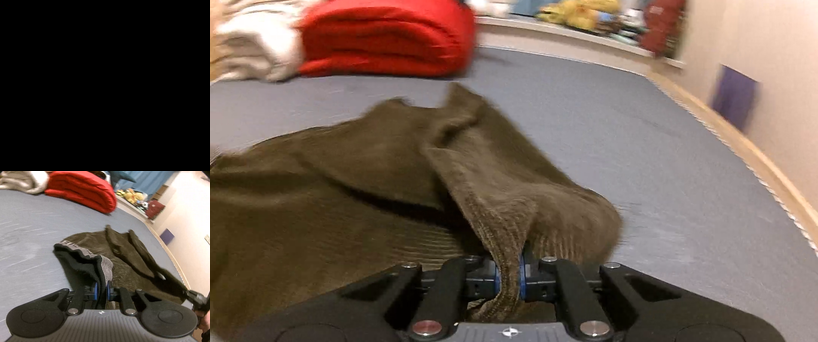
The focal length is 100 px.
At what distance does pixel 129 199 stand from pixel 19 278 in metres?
1.650

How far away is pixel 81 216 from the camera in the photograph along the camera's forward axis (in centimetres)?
56.5

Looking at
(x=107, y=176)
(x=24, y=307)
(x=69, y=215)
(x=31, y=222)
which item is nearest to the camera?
(x=24, y=307)

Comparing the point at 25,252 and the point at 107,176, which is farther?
the point at 107,176

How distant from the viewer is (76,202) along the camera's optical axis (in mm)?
674

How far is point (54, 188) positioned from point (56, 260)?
61.1 centimetres

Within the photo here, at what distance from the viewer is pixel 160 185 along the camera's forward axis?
1416 millimetres

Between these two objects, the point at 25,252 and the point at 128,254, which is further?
the point at 128,254

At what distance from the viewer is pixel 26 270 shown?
204mm

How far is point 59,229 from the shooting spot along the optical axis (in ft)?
1.275

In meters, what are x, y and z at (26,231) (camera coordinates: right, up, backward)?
(-0.288, 0.104, -0.275)

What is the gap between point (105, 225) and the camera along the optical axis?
64.4 cm

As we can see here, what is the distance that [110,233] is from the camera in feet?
1.637

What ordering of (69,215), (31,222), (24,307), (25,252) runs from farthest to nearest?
(69,215) > (31,222) > (25,252) > (24,307)

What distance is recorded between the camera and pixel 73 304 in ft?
0.225

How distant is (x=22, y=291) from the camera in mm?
166

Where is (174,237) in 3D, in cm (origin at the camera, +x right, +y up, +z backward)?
(121.8, 35.2, -127.2)

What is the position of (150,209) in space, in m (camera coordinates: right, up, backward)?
(0.832, 0.840, -1.369)

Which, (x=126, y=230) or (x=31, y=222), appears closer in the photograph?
(x=31, y=222)

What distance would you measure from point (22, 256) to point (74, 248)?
16.9 centimetres

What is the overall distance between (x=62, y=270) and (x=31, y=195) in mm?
644

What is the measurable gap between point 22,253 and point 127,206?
1.424 meters

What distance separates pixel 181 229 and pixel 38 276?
184.8 centimetres
